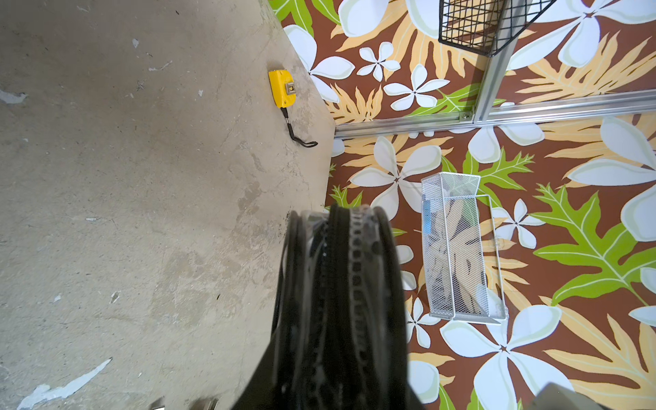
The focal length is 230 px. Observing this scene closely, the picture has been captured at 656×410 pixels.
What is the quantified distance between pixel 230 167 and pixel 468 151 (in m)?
0.586

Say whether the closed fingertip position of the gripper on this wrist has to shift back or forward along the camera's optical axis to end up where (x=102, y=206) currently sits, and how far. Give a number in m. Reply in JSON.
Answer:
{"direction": "forward", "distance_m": 0.106}

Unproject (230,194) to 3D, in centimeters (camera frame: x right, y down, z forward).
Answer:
(-13.8, -1.1, 33.3)

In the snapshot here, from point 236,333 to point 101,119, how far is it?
11.87 inches

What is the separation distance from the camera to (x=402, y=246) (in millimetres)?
600

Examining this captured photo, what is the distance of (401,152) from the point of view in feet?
2.225

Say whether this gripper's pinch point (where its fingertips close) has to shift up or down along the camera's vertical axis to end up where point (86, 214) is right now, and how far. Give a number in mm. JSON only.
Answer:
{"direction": "up", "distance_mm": 42}

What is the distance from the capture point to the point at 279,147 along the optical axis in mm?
439

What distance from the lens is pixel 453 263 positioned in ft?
1.778

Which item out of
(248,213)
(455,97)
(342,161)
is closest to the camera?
(248,213)

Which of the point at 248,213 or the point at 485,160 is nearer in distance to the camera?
the point at 248,213

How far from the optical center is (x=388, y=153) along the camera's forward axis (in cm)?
69.2

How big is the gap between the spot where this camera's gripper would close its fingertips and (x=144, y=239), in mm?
230

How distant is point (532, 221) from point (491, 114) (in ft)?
0.860

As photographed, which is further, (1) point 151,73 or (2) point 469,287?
(2) point 469,287

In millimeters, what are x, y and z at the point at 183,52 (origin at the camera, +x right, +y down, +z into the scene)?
(-164, -162, 265)

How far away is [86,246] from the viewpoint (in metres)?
0.192

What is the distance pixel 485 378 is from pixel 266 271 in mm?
480

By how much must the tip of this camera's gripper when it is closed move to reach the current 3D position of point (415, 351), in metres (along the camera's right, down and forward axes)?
(0.203, 0.265, 0.426)

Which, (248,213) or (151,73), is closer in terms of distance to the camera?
(151,73)

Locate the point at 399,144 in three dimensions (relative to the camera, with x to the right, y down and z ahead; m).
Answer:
(0.219, -0.165, 0.690)

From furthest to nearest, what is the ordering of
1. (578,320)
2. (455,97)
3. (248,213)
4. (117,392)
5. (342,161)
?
(342,161), (455,97), (578,320), (248,213), (117,392)

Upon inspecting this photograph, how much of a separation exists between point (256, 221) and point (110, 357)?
0.218 metres

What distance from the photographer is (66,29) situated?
17.9 cm

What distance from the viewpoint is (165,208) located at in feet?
0.820

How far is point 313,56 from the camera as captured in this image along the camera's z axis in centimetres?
51.7

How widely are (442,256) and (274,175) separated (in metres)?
0.398
